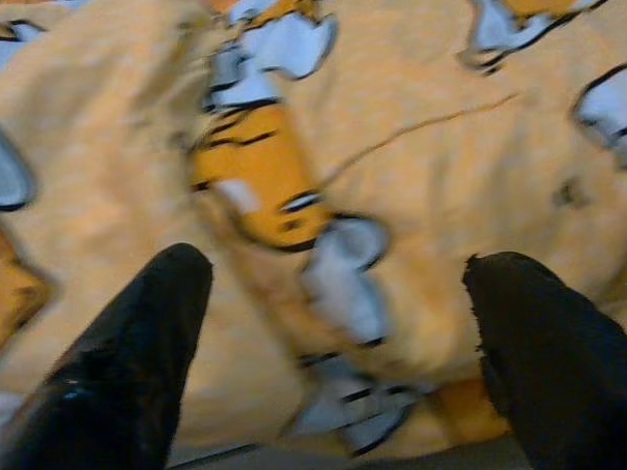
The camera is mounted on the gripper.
Relative to the camera, is the spot at pixel (x=507, y=390) nearer than the spot at pixel (x=96, y=283)? (yes/no)
Answer: Yes
What's the as-the-crow-flies distance from the spot at pixel (x=100, y=173) to the spot at pixel (x=507, y=390)?
Answer: 0.314 m
Which is more close to camera, the spot at pixel (x=573, y=118) or the spot at pixel (x=224, y=329)?
Answer: The spot at pixel (x=224, y=329)
Checking: how far is the spot at pixel (x=100, y=173) from my camera right now?
Answer: 0.312 m
